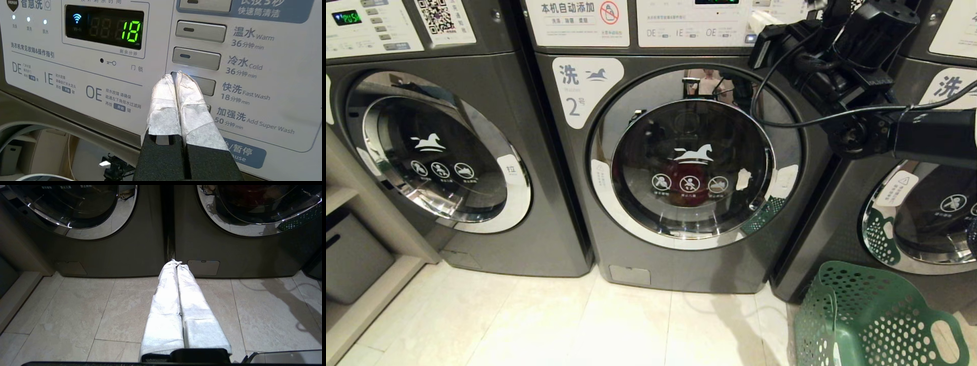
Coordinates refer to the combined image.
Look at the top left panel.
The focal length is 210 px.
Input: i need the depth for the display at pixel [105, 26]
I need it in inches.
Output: 6 in
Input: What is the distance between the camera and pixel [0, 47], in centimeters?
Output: 22 cm
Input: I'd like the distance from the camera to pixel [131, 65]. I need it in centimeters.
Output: 16 cm
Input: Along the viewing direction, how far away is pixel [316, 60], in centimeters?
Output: 12 cm
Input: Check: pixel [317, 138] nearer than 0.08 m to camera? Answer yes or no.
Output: no
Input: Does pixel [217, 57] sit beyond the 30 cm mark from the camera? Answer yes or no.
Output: no
